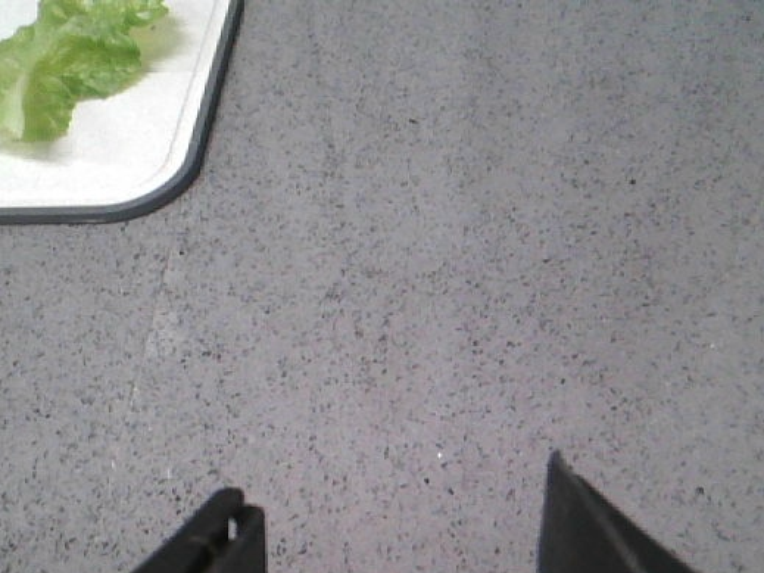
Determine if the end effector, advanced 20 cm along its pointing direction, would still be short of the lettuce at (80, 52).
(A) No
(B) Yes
B
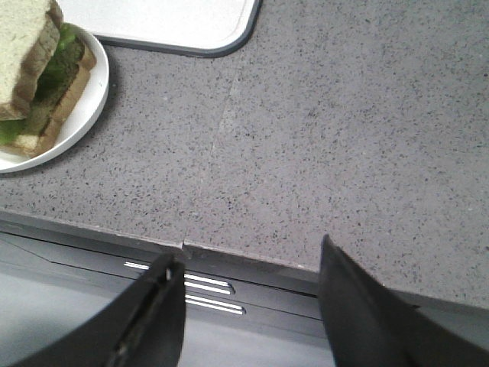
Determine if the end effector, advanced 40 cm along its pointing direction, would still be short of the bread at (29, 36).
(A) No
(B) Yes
A
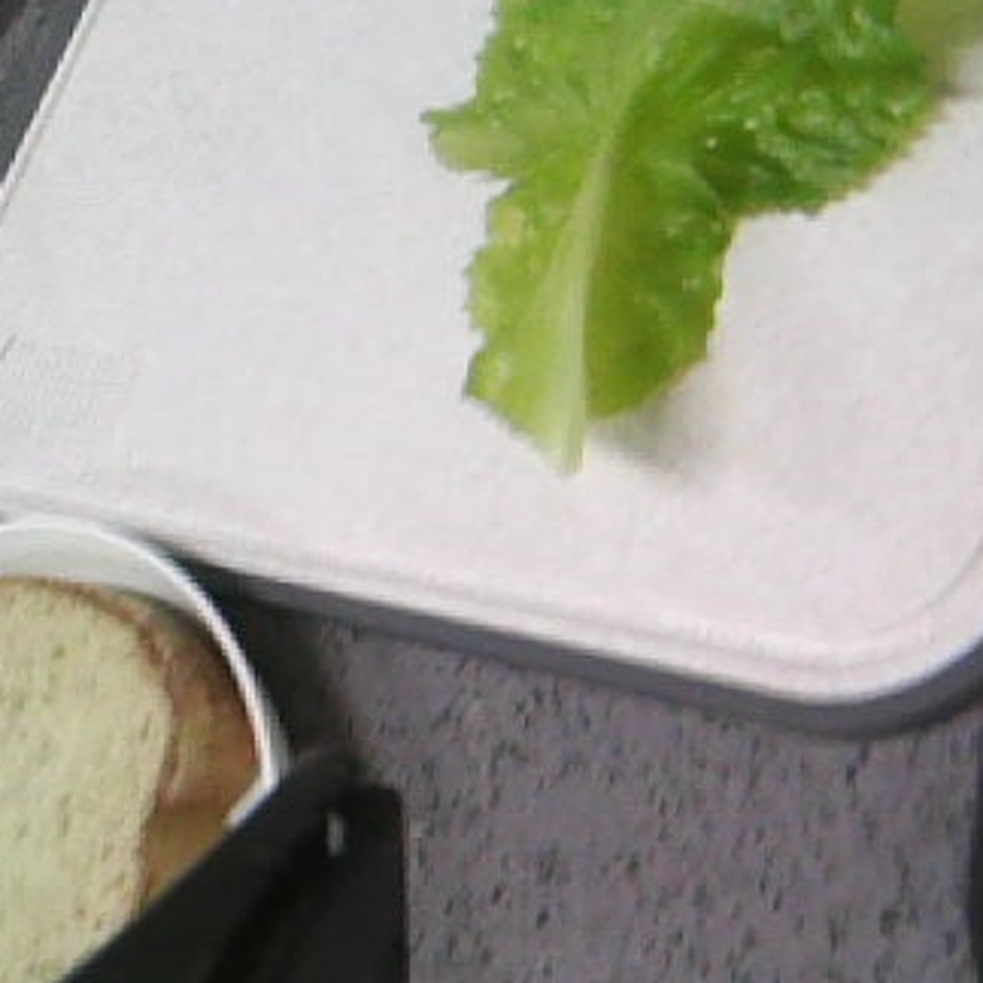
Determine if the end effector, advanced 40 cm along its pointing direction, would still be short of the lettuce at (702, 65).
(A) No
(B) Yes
A
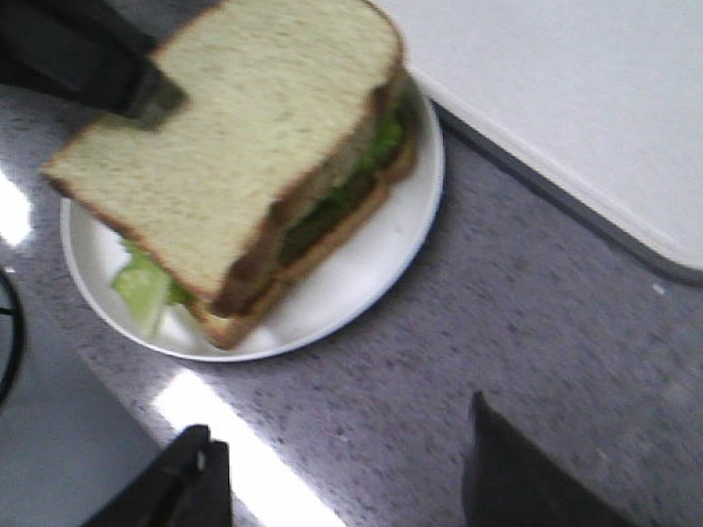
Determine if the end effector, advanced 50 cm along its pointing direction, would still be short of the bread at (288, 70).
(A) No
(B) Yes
A
